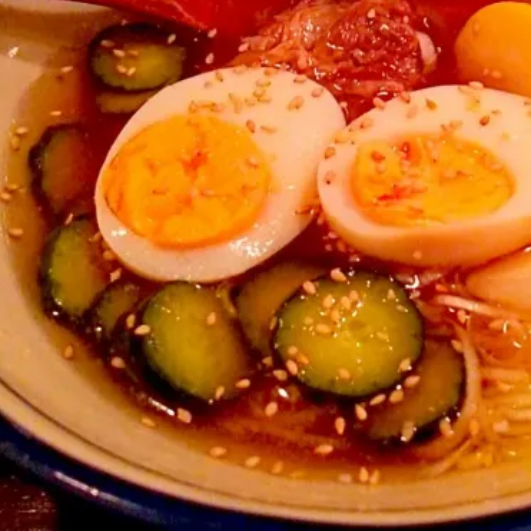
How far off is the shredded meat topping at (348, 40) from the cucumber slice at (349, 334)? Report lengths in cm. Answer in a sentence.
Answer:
I get 7.6cm.
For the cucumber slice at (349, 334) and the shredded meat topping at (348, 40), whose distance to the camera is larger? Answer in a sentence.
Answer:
The shredded meat topping is further.
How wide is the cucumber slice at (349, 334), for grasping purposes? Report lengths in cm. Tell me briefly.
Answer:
Probably around 2.8cm.
